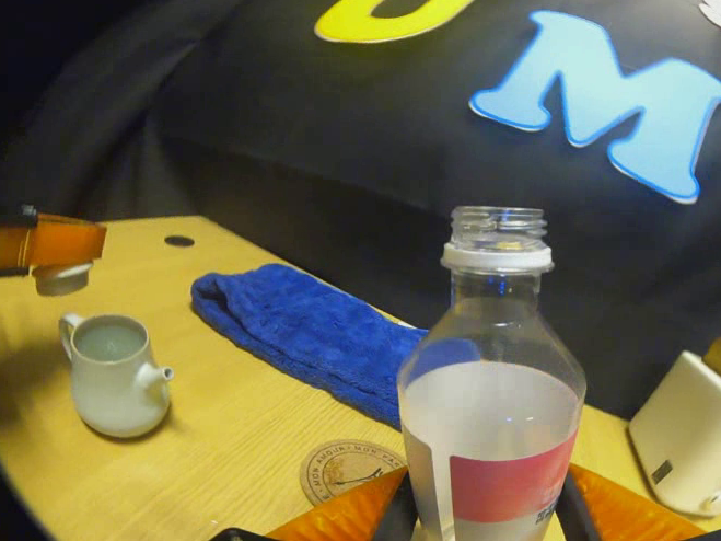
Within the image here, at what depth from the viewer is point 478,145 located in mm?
430

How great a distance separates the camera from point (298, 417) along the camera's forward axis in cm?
24.5

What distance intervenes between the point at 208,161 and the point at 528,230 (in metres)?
0.738

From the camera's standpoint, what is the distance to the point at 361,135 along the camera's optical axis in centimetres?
49.6

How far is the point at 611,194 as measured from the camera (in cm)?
35.6

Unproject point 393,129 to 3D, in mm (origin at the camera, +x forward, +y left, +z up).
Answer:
(477, -32, 234)

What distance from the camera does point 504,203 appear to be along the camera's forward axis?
16.68 inches

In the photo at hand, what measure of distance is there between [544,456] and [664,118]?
0.524 m

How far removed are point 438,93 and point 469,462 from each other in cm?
51.4

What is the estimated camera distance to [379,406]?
256mm

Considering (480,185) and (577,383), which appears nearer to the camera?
(577,383)

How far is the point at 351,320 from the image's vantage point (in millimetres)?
358

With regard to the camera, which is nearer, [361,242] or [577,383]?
[577,383]

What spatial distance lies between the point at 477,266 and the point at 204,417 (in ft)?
0.776

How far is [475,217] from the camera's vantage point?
0.079 meters

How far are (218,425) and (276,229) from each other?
16.94 inches

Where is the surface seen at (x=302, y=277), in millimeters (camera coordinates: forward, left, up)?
(471, 79, -9)

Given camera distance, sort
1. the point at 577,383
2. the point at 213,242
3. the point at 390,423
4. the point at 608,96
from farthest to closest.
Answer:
the point at 213,242 → the point at 608,96 → the point at 390,423 → the point at 577,383

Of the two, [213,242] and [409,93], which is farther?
[213,242]

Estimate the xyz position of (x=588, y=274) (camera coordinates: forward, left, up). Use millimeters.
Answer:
(381, -290, 2)

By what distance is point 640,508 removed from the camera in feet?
0.169

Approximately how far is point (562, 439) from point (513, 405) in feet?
0.064

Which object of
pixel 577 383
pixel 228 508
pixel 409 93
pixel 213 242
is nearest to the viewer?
pixel 577 383
